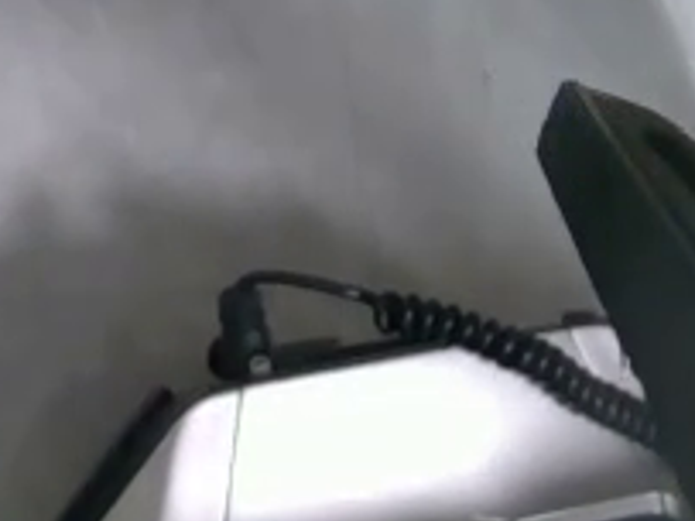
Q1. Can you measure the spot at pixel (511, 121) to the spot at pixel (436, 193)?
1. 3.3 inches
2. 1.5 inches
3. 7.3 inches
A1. 1

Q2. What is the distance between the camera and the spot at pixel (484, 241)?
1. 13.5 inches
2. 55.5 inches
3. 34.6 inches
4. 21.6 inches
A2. 3

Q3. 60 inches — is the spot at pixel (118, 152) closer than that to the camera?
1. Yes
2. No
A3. 1

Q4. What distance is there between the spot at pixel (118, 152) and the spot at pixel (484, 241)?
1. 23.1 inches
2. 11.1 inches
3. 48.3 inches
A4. 2

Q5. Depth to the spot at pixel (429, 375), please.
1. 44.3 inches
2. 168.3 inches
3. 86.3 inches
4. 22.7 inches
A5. 4

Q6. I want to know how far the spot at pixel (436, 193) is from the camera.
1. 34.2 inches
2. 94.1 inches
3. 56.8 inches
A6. 1

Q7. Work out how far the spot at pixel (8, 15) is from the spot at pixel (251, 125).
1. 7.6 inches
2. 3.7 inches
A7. 1

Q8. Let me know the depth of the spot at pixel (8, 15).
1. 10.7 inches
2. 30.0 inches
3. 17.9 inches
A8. 2

